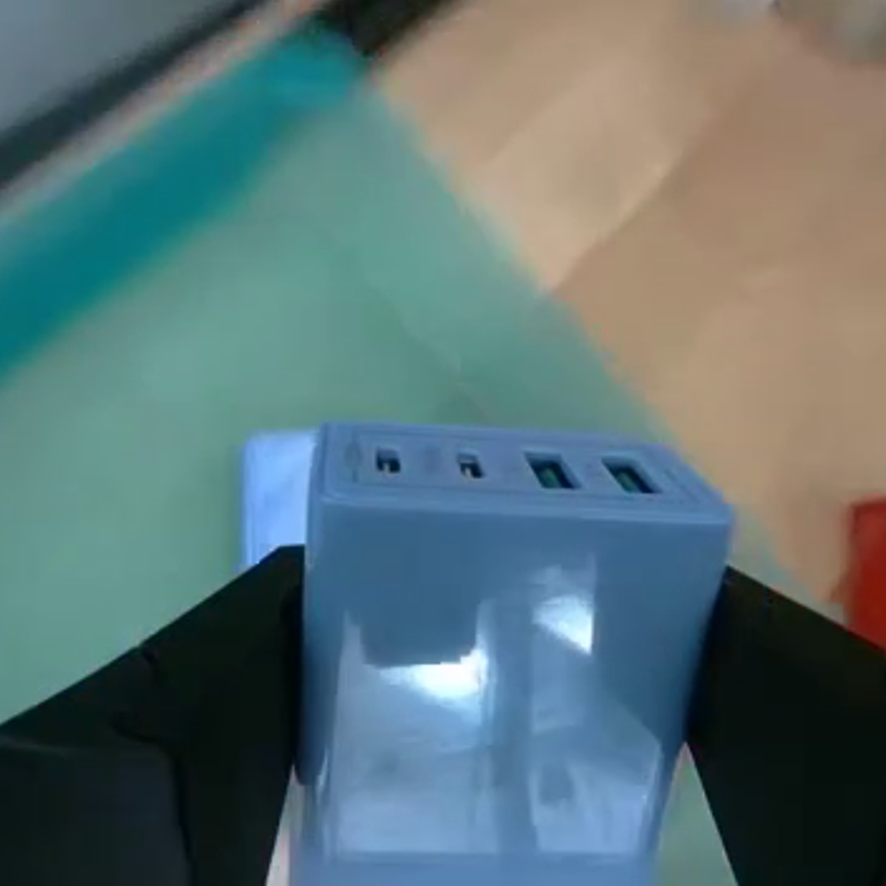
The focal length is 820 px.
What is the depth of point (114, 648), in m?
0.231
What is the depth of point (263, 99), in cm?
23.7
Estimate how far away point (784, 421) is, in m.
0.288
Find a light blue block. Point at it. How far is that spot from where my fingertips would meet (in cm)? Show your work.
Where the fingertips would meet: pixel (483, 583), depth: about 11.0 cm
Light blue block: pixel (509, 592), depth: about 8.2 cm
Forward = object depth - fingertip depth = 8.2 - 11.0 = -2.8 cm
Right of the fingertips: about 0.0 cm
Down from the fingertips: about -0.4 cm
Straight-line distance = sqrt(forward^2 + right^2 + down^2) = sqrt((-2.8)^2 + 0.0^2 + (-0.4)^2) = 2.8 cm
